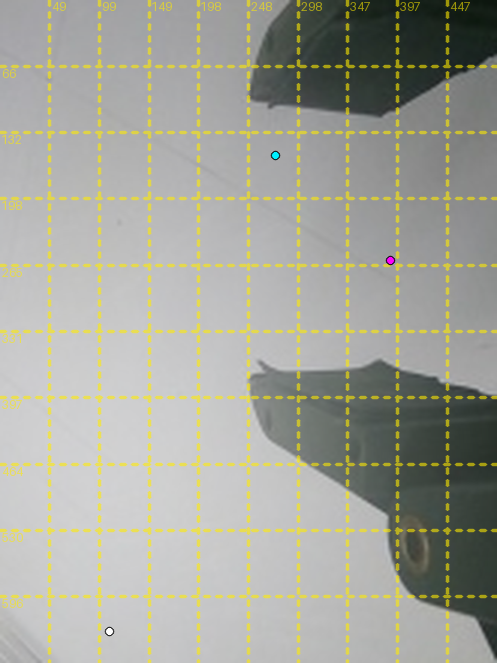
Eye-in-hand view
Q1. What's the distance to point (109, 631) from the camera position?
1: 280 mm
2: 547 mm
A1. 1

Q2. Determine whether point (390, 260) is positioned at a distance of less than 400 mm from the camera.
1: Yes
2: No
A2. 1

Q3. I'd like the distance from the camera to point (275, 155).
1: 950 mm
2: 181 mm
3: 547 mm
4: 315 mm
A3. 2

